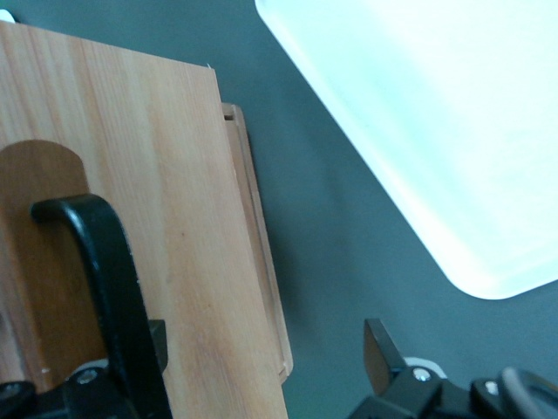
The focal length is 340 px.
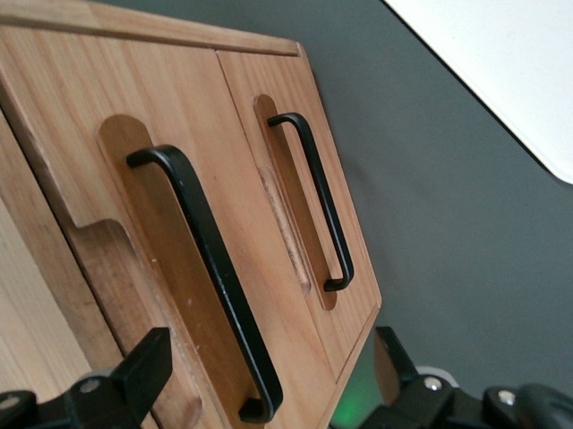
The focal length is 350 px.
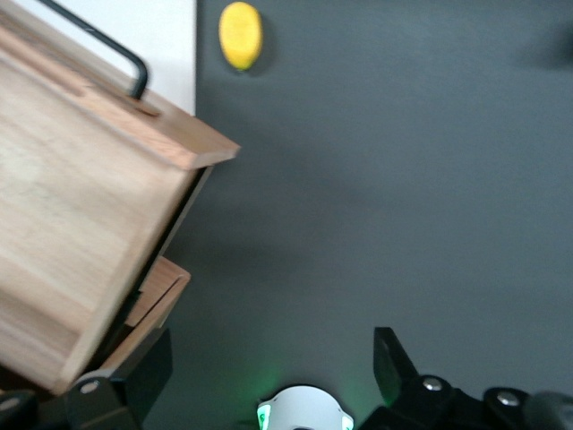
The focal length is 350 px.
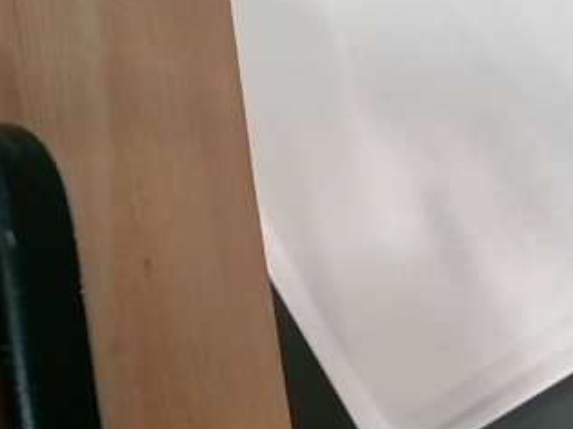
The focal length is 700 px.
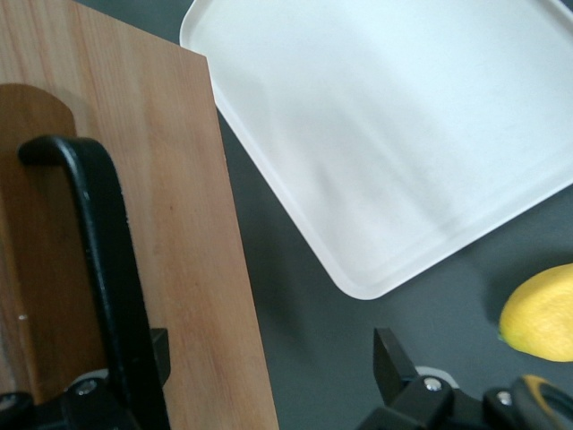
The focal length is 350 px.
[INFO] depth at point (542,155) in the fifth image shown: 253mm
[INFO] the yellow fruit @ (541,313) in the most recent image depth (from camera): 237mm
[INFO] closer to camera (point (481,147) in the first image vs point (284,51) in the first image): point (481,147) in the first image
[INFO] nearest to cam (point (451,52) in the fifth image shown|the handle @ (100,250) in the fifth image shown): the handle @ (100,250) in the fifth image shown
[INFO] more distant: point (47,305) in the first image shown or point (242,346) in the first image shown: point (242,346) in the first image shown
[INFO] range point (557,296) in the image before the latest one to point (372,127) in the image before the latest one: 128mm
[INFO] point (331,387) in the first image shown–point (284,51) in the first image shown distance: 389mm
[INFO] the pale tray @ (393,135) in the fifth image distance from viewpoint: 306mm
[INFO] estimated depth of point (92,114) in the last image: 155mm
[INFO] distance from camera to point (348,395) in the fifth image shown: 367mm
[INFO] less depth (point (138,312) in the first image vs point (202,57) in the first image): point (138,312) in the first image
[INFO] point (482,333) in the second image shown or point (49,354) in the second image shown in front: point (49,354) in the second image shown
